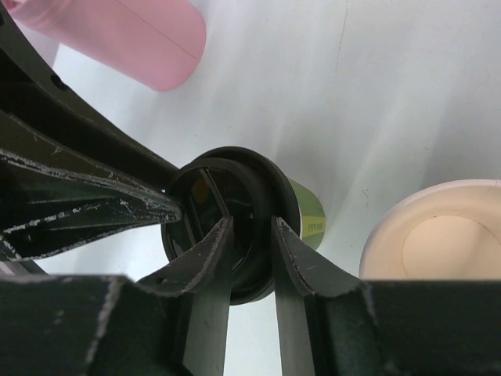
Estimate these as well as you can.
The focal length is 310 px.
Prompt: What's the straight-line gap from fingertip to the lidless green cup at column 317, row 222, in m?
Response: Around 0.091 m.

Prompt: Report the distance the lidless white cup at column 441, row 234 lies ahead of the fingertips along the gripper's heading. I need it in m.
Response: Around 0.029 m.

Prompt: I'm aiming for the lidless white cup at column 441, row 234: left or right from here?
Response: Right.

